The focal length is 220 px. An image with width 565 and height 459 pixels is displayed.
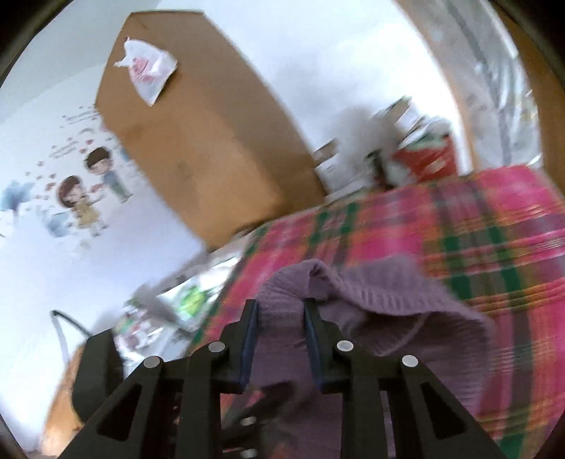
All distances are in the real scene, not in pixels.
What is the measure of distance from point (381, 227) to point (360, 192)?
2.766ft

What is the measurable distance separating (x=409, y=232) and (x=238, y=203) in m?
0.887

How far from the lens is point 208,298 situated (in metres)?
0.838

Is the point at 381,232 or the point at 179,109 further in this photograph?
the point at 179,109

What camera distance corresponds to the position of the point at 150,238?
1239 millimetres

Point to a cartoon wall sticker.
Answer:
(88, 187)

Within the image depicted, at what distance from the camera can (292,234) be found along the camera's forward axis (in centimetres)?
53.7

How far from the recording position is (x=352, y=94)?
92.2 centimetres

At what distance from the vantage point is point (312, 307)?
111 mm

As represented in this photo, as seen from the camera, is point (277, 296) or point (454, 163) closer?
point (277, 296)

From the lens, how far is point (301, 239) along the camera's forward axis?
1.626 feet

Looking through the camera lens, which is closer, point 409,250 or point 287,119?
point 409,250

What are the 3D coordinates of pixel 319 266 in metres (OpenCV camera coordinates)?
(0.025, 0.011, 0.134)

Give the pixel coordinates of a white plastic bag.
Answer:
(148, 69)

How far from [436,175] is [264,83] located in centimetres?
108.6

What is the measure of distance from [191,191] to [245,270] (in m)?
0.822

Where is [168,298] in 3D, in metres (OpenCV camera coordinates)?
(-0.629, 0.288, 1.083)

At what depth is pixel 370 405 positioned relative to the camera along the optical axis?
1.83 inches

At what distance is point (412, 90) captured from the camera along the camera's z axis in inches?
29.08
